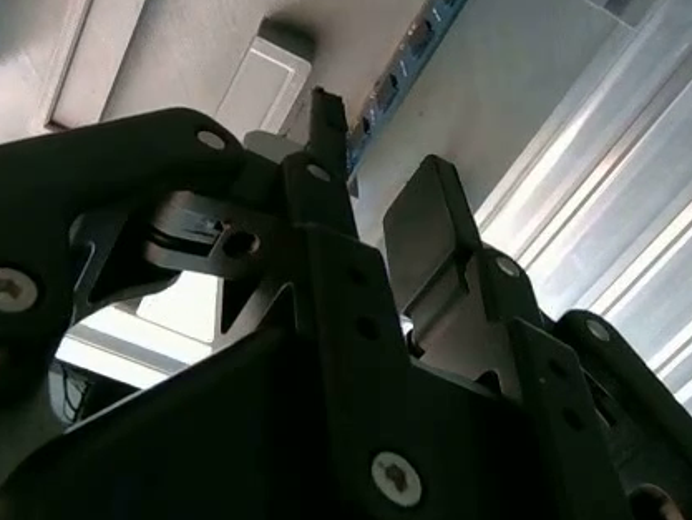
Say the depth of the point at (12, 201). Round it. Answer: 8 centimetres, roughly.
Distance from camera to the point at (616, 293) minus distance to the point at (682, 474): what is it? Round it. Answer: by 15 centimetres
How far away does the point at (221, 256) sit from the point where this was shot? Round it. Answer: That's 11 centimetres.
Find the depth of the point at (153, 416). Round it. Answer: It's roughly 7 centimetres from the lens.
